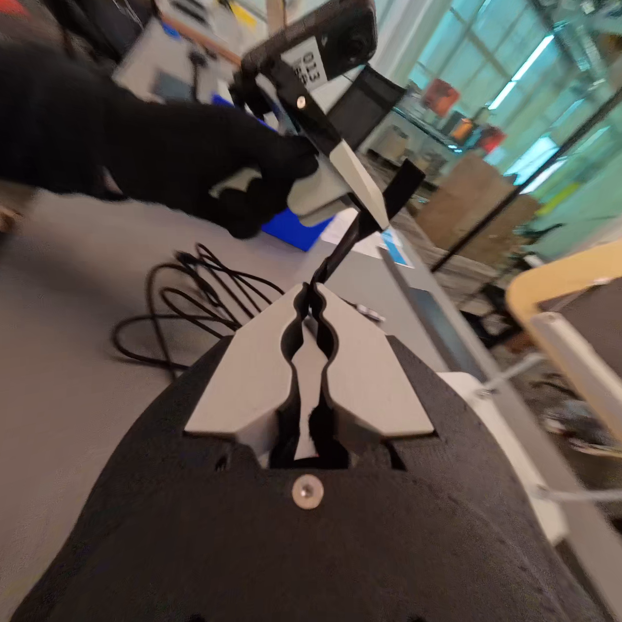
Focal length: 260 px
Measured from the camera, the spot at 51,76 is 0.17 m away.
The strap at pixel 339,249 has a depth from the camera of 0.17 m.
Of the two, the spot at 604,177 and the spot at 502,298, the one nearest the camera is the spot at 502,298.
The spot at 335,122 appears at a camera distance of 1.51 m.
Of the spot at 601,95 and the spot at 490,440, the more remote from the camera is the spot at 601,95.
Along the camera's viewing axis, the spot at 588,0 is 3.22 m out.
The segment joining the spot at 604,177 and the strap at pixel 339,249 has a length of 6.47 m.
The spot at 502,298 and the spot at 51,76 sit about 2.33 m from each other.
